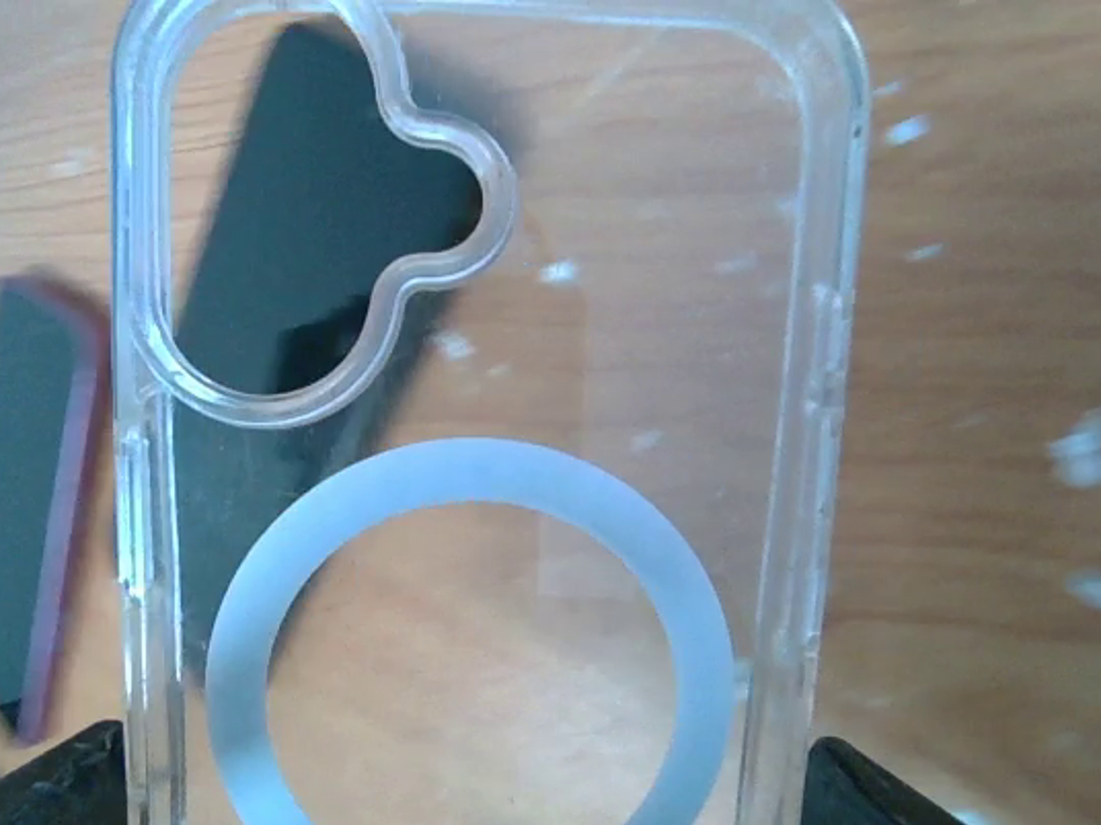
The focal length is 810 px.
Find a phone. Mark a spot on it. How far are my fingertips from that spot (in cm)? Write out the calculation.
Where the fingertips would meet: at (469, 762), depth: about 9.6 cm
Phone: at (44, 390), depth: about 24.0 cm
Forward = object depth - fingertip depth = 24.0 - 9.6 = 14.4 cm
Right of the fingertips: about -12.5 cm
Down from the fingertips: about -6.2 cm
Distance = sqrt(forward^2 + right^2 + down^2) = sqrt(14.4^2 + (-12.5)^2 + (-6.2)^2) = 20.1 cm
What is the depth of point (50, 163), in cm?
25.6
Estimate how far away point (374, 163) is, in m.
0.16
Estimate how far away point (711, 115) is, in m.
0.12
